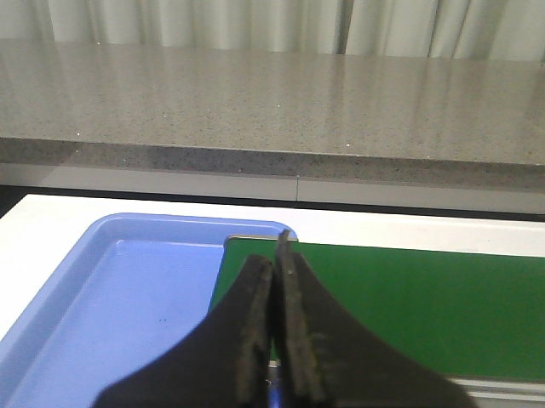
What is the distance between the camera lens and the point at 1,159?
24.26 inches

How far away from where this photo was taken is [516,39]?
3.390 feet

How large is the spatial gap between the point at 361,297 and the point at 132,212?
32.0cm

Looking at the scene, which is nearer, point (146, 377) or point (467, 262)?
point (146, 377)

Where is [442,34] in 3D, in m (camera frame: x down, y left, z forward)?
(-0.366, -0.410, 1.021)

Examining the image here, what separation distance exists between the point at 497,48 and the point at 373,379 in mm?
1178

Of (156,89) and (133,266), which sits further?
(156,89)

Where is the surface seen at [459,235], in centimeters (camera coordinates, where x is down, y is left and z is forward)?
(7.0, -25.7, 58.0)

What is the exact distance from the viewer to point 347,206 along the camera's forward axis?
633 millimetres

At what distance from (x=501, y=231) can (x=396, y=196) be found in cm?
14.9

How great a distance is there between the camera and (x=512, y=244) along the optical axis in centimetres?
56.6

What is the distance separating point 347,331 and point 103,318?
420 mm

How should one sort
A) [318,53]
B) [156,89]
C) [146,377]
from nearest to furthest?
[146,377] → [156,89] → [318,53]

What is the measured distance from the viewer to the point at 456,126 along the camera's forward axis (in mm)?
678

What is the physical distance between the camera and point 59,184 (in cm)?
63.5

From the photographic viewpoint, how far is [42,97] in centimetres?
73.9

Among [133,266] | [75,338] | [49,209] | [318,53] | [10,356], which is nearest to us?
[10,356]

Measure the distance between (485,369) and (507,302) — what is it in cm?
8.5

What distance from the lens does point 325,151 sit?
58.4 centimetres

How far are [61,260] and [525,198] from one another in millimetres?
630

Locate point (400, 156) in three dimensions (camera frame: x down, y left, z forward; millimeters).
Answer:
(-39, -176, 579)

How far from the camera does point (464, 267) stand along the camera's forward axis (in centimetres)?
42.0

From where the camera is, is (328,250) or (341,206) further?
(341,206)
